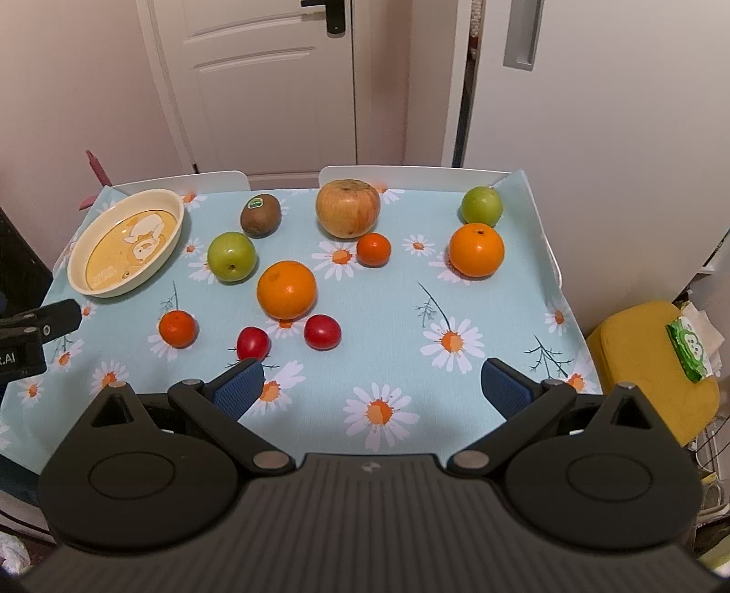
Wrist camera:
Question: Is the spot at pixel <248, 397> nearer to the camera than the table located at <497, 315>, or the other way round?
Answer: the spot at pixel <248, 397>

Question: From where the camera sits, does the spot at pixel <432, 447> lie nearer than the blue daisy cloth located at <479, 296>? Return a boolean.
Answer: true

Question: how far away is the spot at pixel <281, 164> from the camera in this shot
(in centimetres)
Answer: about 142.2 centimetres

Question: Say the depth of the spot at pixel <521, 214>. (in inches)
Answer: about 15.5 inches

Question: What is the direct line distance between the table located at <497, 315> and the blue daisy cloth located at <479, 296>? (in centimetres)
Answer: about 3.0 centimetres

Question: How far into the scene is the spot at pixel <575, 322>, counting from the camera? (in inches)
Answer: about 11.7 inches

